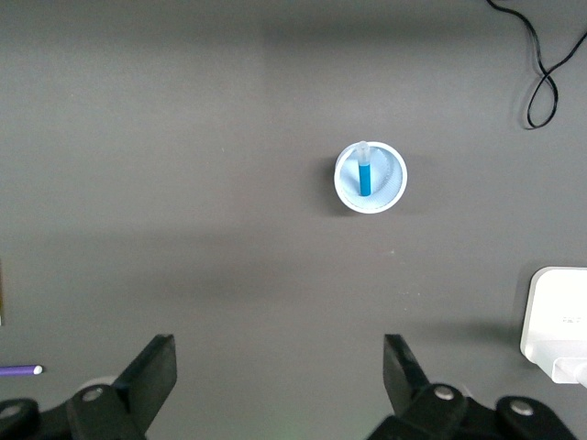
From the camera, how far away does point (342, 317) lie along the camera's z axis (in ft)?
1.971

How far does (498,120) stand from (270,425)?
2.127 ft

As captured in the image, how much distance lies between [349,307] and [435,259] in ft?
0.523

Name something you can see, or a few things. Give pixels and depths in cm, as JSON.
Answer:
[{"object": "blue marker", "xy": [365, 170], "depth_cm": 46.9}]

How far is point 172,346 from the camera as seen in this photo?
0.151 meters

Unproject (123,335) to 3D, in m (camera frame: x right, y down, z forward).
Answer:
(-0.306, 0.202, 0.625)

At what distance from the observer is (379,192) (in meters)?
0.527

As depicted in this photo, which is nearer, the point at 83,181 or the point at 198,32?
the point at 198,32

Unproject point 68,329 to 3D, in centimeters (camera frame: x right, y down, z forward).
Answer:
(-40.6, 19.3, 62.7)

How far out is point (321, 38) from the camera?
50.3 centimetres

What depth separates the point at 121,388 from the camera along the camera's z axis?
11.4 centimetres

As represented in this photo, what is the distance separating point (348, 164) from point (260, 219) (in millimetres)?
162

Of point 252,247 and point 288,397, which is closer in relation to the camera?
point 252,247

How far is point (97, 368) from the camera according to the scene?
64.3 cm

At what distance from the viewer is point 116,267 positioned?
596 millimetres

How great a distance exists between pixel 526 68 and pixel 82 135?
668 mm

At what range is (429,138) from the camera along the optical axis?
528 mm

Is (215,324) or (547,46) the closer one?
(547,46)
